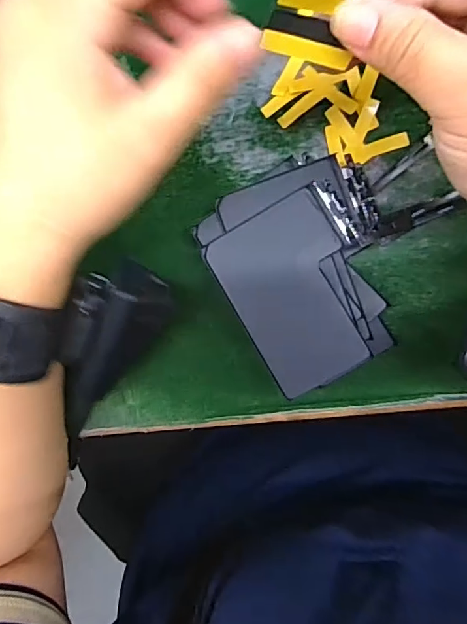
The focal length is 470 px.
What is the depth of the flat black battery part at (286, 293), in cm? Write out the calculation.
Edge pixels: (251, 217), (343, 374)
Real span ~ 8.9 cm
Span in pixels = sqrt((343 - 251)**2 + (374 - 217)**2) = 182 px
Depth = focal length * real span / span in pixels = 470 * 8.9 / 182 = 23.0 cm
